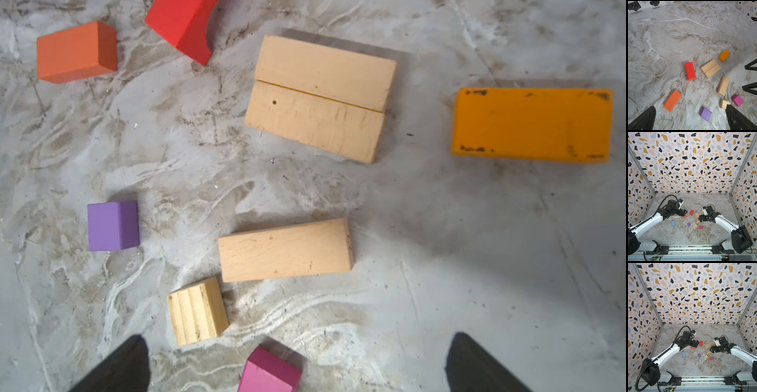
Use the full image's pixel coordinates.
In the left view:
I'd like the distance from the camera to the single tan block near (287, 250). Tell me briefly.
Around 16.9 centimetres.
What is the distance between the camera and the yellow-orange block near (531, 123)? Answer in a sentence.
The camera is 13.7 centimetres from the yellow-orange block near (531, 123).
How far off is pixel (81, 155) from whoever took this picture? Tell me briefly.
22.2 centimetres.
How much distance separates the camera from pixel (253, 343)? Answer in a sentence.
It's 19.2 centimetres away.
